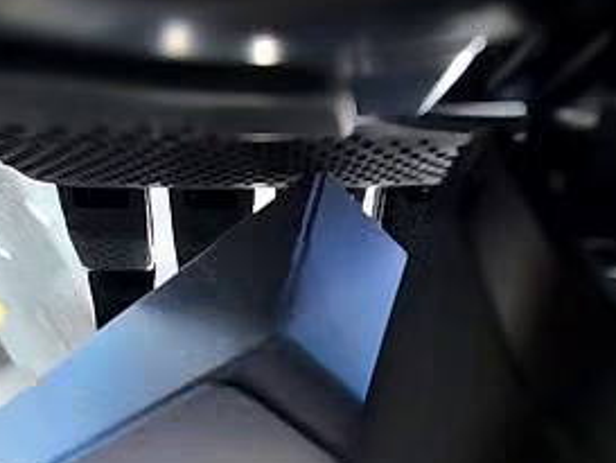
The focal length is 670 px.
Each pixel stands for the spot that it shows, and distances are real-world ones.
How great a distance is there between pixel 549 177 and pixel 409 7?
0.61 inches

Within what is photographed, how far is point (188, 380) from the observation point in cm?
7.9

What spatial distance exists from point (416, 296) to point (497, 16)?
0.072ft

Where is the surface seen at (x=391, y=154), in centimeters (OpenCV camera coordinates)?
(1.0, -0.9, 8.4)

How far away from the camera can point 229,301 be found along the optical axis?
0.279ft

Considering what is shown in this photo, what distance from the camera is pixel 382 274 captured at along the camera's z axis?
0.298 ft

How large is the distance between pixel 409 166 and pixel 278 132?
0.029 m

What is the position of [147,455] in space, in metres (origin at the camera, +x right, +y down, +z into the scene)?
(-0.022, 0.030, 0.087)

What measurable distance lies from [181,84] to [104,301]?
8.2 centimetres

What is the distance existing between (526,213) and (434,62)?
0.014m

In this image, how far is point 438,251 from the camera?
0.190 feet

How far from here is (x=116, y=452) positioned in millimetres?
88

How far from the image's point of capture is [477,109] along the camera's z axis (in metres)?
0.061

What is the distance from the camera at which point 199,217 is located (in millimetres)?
115

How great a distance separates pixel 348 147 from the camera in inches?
3.20

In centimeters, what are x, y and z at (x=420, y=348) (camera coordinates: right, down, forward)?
(1.0, 1.0, 5.9)

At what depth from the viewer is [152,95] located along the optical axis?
0.057 m
